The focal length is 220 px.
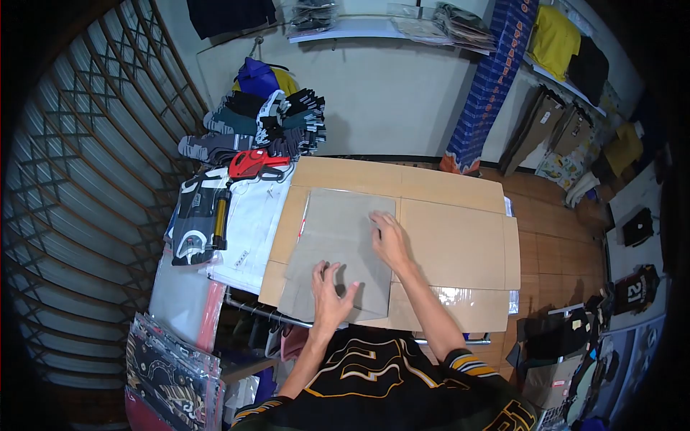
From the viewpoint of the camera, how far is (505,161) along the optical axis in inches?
62.07

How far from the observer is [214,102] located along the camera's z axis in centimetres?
146.5

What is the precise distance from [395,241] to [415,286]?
0.370ft

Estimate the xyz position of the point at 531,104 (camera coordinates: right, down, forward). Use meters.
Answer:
(1.427, -0.874, 0.999)

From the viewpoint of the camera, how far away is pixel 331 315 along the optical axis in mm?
430

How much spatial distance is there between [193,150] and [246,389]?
932mm

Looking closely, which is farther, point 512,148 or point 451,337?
point 512,148

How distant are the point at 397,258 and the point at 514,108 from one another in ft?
5.587

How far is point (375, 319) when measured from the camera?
517 millimetres

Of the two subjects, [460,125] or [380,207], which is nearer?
[380,207]

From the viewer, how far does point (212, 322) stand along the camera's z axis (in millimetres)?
617

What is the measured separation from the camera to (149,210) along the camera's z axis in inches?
49.35

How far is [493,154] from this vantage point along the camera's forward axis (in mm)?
1532

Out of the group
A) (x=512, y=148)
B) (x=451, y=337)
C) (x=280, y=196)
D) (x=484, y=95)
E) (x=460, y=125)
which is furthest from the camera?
(x=512, y=148)

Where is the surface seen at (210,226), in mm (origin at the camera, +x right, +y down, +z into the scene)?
(-462, 18, 685)

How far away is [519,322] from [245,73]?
2.573 meters

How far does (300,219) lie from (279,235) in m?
0.080

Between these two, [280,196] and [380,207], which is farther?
[280,196]

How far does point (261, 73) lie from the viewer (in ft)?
3.357

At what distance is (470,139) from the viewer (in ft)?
4.226

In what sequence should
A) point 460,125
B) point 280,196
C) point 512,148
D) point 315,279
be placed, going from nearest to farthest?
point 315,279, point 280,196, point 460,125, point 512,148

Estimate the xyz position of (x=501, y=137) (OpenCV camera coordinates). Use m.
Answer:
(1.353, -0.701, 1.396)

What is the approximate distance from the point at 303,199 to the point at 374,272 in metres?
0.305
